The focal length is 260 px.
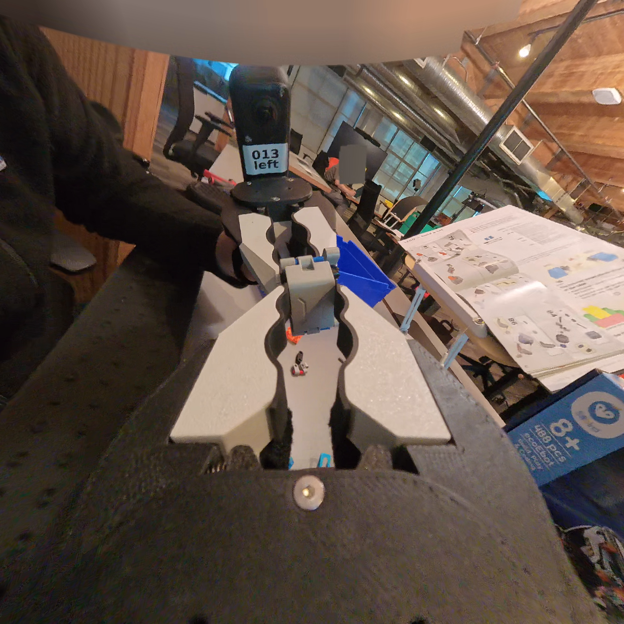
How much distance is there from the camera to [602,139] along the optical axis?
12.763ft

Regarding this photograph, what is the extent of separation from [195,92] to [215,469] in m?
6.36

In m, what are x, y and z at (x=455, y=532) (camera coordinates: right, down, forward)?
(0.024, 0.038, 0.045)

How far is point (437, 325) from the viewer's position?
105.73 inches

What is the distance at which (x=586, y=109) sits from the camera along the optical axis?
390.6 centimetres

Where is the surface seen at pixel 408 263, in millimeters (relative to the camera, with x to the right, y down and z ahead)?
(212, -106, 577)

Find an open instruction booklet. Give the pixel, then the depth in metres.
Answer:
[506, 287], 0.433 metres

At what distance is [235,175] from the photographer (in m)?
1.11

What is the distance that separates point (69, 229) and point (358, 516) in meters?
0.85

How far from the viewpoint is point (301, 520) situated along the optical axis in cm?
4.6

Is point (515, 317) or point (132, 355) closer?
point (132, 355)

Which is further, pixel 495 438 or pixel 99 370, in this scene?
pixel 99 370

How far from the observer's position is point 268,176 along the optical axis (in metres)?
0.26

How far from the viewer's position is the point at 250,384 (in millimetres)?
76

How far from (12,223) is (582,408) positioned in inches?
22.37

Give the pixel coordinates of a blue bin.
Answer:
(361,270)

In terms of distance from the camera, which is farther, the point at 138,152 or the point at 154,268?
the point at 138,152

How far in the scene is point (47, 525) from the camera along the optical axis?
152mm

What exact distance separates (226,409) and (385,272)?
1.31m
